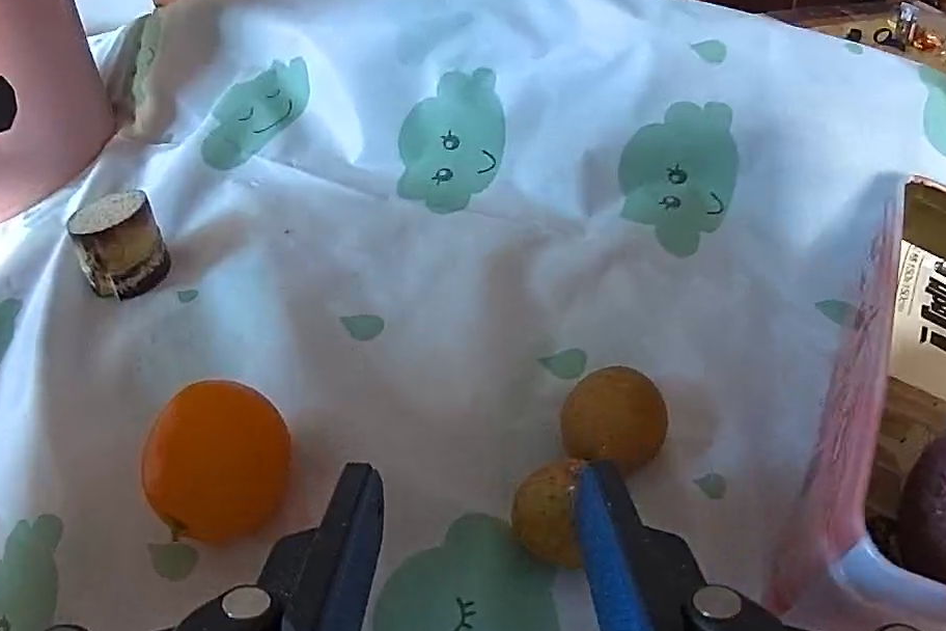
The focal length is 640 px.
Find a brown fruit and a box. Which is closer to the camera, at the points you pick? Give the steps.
Brown fruit: pixel (613, 416), depth ≈ 14.6 cm
Box: pixel (838, 594), depth ≈ 9.6 cm
Depths: 9.6 < 14.6
Answer: box
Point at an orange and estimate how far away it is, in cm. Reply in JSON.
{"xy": [216, 448], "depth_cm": 13.2}
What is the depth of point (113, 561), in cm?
13.3
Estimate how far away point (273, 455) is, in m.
0.142
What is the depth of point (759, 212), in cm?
21.6
